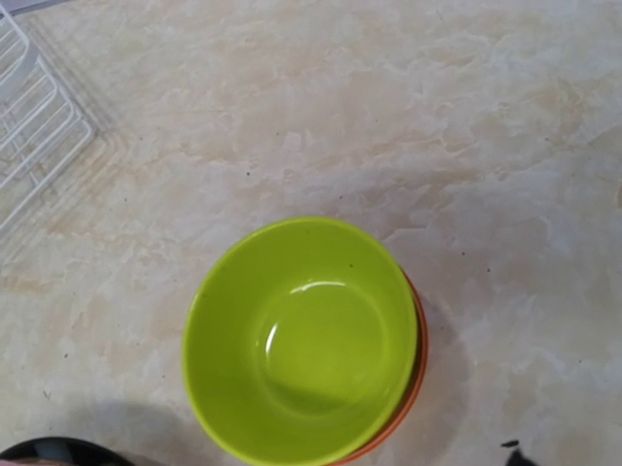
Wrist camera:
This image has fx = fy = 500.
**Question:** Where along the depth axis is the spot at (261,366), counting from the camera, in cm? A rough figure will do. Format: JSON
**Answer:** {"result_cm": 25}

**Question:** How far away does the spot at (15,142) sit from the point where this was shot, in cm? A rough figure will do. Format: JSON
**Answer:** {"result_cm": 43}

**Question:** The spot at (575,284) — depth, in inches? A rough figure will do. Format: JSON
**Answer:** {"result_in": 10}

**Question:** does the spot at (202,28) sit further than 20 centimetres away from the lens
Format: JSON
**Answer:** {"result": true}

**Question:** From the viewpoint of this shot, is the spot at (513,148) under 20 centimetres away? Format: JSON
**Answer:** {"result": false}

